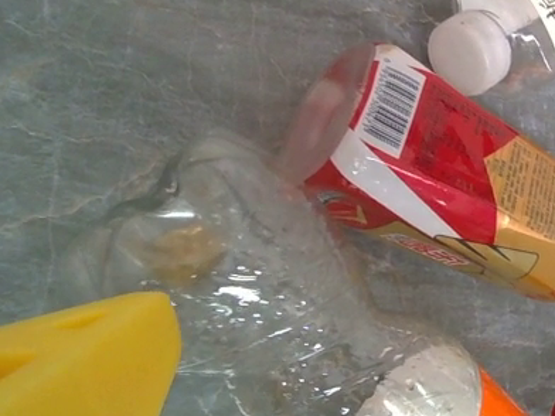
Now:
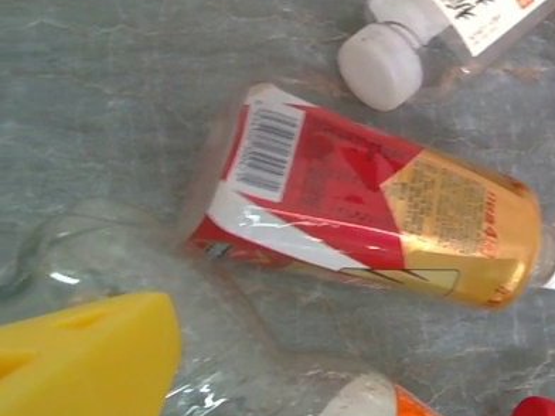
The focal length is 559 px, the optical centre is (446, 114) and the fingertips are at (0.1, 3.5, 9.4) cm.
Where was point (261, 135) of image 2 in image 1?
[387, 91]
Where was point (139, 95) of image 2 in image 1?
[246, 43]
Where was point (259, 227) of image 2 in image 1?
[376, 180]
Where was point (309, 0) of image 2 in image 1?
out of view
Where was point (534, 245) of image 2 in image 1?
out of view
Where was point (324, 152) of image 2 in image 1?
[439, 118]
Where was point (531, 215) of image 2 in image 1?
out of view
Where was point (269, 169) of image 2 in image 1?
[392, 125]
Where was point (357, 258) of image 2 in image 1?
[454, 226]
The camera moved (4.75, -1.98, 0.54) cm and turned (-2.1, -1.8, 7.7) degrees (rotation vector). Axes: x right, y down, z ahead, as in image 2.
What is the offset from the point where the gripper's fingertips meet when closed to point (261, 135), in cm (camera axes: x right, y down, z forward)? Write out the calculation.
In image 1: (387, 91)
Lens distortion: small
With the camera's turn undone = (387, 91) rotated by (2.1, 1.8, -7.7) degrees = (401, 78)
Parallax in x = 401 - 261 = 140 px
Pixels from centre = 401 - 446 = -45 px
Depth = (focal length · move right - pixels from centre · move ahead) / parallax = (559 · 4.75 - (-45) · 0.54) / 140 = (2655.25 - (-24.3)) / 140 = 2679.55 / 140 = 19.1 cm
Right of the camera = (x - centre x) · depth / focal length = (261 - 446) · 19.1 / 559 = -6.3 cm
Down from the camera = (y - centre y) · depth / focal length = (135 - 114) · 19.1 / 559 = 0.7 cm
From the fingertips = (right, down, depth) - fingertips = (-6.3, 0.7, 19.1) - (0.1, 3.5, 9.4) = (-6.4, -2.8, 9.7) cm
Between the fingers? no
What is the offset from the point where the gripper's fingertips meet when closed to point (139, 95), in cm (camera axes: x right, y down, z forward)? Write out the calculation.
In image 1: (246, 43)
Lens distortion: small
With the camera's turn undone = (246, 43) rotated by (2.1, 1.8, -7.7) degrees = (256, 49)
Parallax in x = 256 - 139 = 117 px
Pixels from centre = 256 - 446 = -190 px
Depth = (focal length · move right - pixels from centre · move ahead) / parallax = (559 · 4.75 - (-190) · 0.54) / 117 = (2655.25 - (-102.6)) / 117 = 2757.85 / 117 = 23.6 cm
Right of the camera = (x - centre x) · depth / focal length = (139 - 446) · 23.6 / 559 = -13.0 cm
Down from the camera = (y - centre y) · depth / focal length = (95 - 114) · 23.6 / 559 = -0.8 cm
From the fingertips = (right, down, depth) - fingertips = (-13.0, -0.8, 23.6) - (0.1, 3.5, 9.4) = (-13.1, -4.3, 14.2) cm
Between the fingers? no
